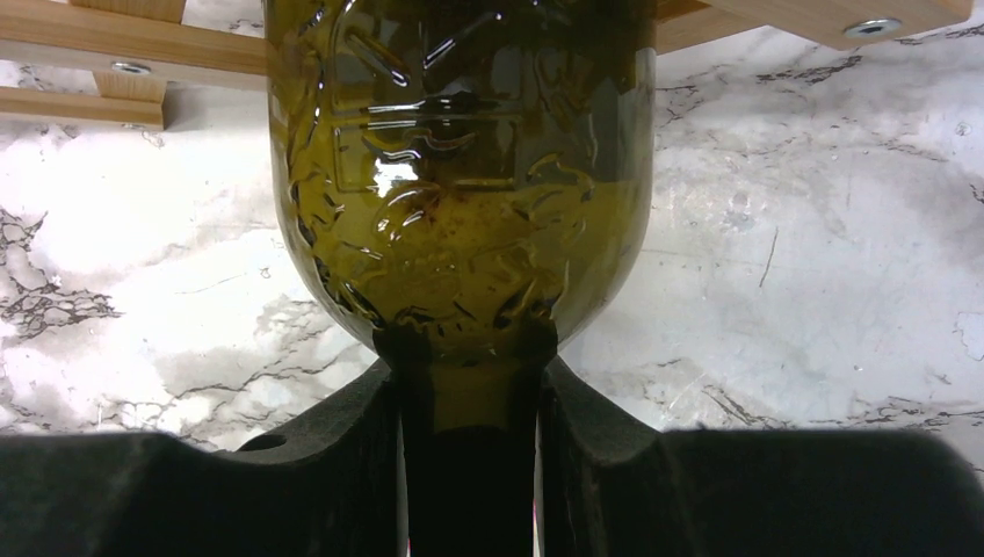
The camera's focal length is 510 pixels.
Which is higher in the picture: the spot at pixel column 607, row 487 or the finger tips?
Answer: The finger tips
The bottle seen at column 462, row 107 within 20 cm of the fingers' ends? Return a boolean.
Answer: True
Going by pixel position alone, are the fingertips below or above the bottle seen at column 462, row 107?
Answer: Below
